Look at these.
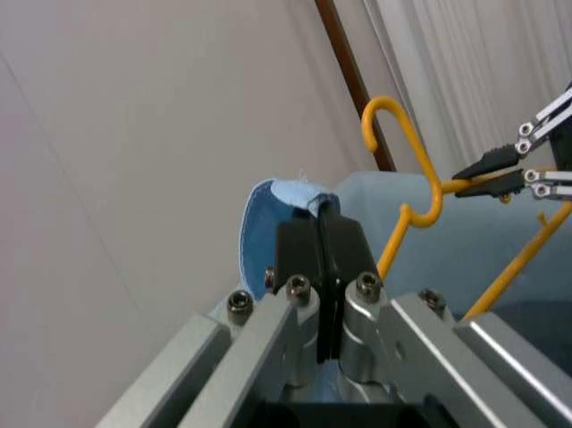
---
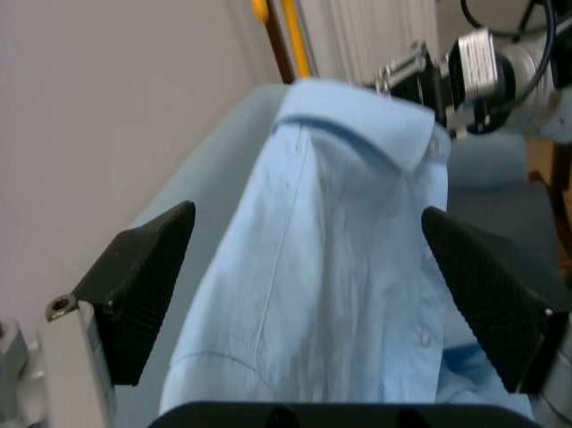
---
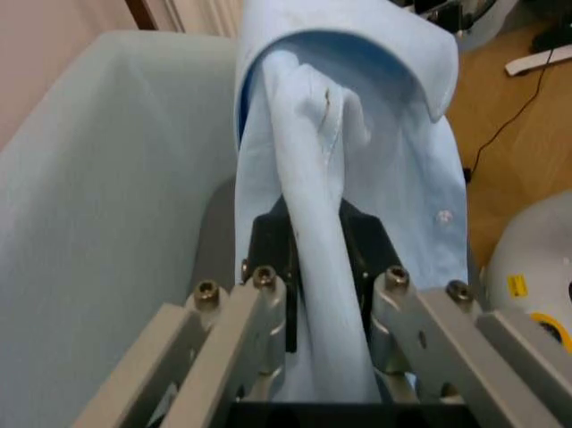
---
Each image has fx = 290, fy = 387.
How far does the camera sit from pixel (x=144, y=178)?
Close to 631 mm.
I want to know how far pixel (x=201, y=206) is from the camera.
788 mm or so.
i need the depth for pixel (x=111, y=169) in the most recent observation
That's 548 mm.
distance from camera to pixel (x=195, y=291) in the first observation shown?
About 654 mm.
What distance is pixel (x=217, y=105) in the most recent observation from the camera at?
Approximately 676 mm.
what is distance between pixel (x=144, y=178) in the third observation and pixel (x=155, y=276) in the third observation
Just about 162 mm.
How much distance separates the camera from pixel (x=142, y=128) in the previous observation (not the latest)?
I'd estimate 659 mm.
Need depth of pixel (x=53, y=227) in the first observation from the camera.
Roughly 518 mm.
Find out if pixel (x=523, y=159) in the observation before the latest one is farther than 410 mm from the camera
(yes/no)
Yes
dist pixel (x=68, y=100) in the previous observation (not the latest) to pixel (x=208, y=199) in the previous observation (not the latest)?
Around 301 mm.
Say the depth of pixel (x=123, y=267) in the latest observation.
About 544 mm from the camera.
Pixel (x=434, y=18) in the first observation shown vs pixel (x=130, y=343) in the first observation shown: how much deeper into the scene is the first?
Pixel (x=434, y=18) in the first observation shown sits 374 mm further back.
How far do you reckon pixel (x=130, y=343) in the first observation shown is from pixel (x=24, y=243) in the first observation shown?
Approximately 224 mm.
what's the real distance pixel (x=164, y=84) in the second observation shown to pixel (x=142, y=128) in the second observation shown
Approximately 109 mm.
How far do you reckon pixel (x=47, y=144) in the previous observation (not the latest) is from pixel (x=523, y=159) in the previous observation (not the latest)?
958 mm
